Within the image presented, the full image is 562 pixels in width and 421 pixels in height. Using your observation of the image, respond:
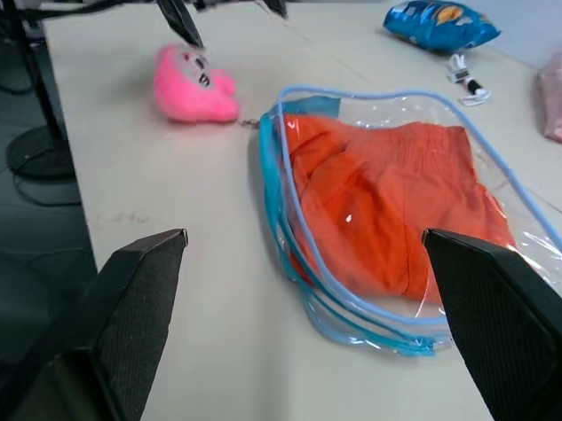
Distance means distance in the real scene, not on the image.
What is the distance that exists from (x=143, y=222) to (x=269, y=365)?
0.149m

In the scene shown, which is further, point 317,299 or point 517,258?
point 317,299

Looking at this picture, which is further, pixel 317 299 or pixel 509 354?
pixel 317 299

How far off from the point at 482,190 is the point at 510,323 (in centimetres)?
29.4

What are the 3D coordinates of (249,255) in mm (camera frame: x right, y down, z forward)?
(-23, 34, 266)

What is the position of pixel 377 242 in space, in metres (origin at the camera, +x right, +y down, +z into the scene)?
(0.071, 0.023, 0.255)

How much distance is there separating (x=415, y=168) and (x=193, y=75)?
0.765ft

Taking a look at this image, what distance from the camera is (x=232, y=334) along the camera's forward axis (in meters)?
0.222

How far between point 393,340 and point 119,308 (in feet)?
0.665

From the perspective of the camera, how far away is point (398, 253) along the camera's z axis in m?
0.249

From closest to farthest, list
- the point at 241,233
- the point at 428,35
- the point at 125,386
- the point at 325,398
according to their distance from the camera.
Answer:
1. the point at 125,386
2. the point at 325,398
3. the point at 241,233
4. the point at 428,35

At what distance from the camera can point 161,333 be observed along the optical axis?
8.0cm

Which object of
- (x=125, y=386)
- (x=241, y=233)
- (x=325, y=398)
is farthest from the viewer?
(x=241, y=233)

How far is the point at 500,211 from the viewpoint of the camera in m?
0.309

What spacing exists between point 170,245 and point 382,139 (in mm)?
302

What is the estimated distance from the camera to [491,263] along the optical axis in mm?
72

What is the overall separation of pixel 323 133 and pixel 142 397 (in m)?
0.302

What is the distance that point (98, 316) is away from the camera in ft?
0.190

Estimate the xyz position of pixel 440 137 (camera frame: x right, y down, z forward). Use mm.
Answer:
(168, -77, 367)

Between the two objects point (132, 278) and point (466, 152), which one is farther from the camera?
point (466, 152)

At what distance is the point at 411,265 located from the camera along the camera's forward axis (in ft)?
0.807

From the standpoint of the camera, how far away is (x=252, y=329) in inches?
8.89

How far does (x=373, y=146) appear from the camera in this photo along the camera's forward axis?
0.339 meters
